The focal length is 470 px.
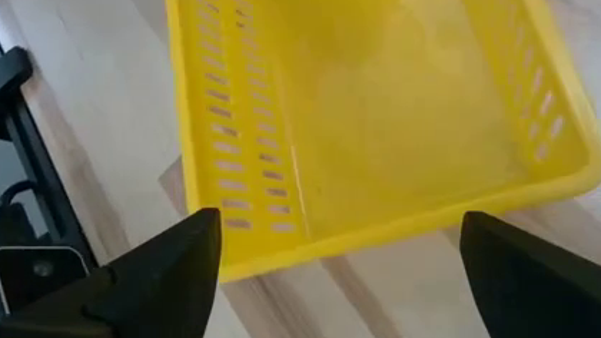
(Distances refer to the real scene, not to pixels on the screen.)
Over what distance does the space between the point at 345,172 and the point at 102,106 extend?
0.516 feet

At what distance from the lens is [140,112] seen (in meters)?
0.251

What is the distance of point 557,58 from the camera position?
0.386ft

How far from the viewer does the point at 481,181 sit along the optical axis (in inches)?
6.51

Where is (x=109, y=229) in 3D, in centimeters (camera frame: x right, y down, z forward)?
(-10.0, 3.2, 24.4)

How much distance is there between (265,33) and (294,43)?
15 millimetres

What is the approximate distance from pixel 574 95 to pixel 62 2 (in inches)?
12.25

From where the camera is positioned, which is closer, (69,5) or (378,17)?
(378,17)

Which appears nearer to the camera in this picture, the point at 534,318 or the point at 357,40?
the point at 534,318

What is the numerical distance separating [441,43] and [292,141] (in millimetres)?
73

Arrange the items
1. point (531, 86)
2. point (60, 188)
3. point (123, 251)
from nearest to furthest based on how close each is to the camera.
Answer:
point (531, 86) < point (123, 251) < point (60, 188)

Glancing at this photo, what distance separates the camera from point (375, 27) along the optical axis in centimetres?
19.6

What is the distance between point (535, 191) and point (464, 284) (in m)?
0.061

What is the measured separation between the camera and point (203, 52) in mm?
175

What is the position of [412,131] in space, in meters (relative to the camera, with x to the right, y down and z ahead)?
(0.044, -0.015, 0.180)

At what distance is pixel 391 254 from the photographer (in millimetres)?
177

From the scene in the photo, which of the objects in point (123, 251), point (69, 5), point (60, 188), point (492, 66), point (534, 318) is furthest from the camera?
point (69, 5)

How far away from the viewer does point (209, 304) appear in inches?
3.83

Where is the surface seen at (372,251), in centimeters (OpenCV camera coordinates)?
(2.8, 3.1, 18.0)

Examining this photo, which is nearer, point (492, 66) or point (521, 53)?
point (521, 53)

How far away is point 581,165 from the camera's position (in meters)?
0.115

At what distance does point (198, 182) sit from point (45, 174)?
0.172 meters

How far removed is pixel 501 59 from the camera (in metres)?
0.165
